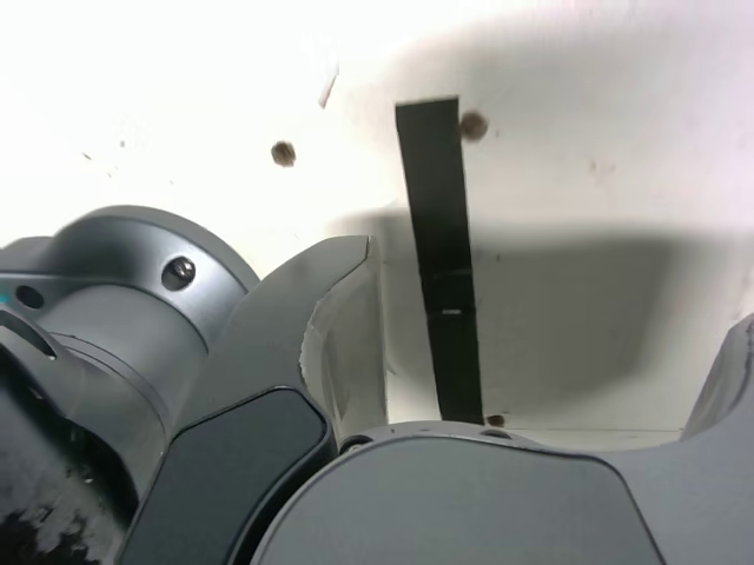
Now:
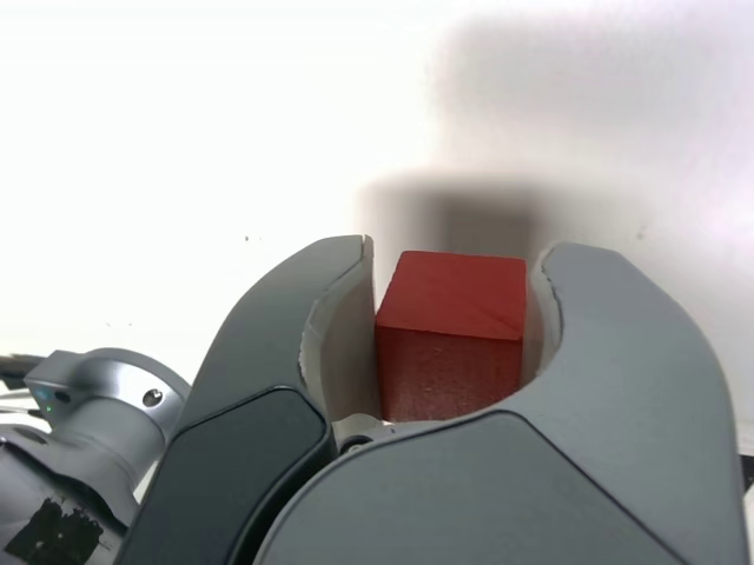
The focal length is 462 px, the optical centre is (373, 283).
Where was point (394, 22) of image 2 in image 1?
out of view
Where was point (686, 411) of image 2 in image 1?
out of view
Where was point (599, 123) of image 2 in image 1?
out of view
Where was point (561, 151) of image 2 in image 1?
out of view
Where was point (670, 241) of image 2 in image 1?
out of view
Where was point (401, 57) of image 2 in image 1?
out of view
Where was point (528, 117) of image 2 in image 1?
out of view
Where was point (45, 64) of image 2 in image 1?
out of view
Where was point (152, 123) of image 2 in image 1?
out of view
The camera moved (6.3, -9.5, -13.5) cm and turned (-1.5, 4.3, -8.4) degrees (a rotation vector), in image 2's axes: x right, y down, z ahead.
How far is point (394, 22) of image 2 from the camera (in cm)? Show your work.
Match in image 1: out of view, so can't triangulate
Depth by eye ≈ 17.6 cm
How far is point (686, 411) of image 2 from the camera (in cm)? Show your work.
Match in image 1: out of view, so can't triangulate
Depth by eye ≈ 6.0 cm
